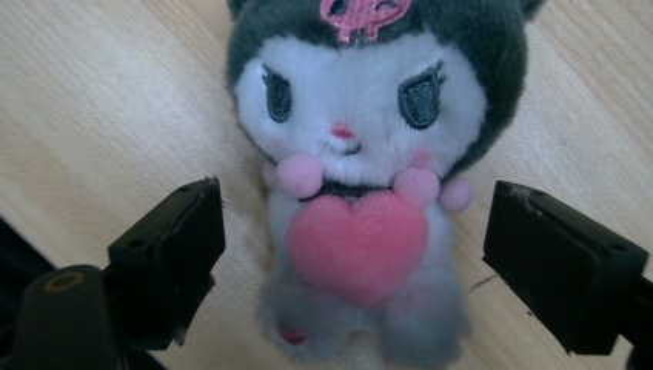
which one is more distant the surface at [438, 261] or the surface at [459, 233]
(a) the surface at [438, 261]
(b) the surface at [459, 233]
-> (b)
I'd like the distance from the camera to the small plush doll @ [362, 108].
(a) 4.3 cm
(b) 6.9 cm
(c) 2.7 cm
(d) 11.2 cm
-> (b)
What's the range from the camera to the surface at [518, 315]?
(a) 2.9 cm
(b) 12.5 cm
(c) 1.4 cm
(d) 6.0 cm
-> (b)
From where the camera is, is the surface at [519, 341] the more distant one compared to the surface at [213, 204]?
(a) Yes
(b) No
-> (a)
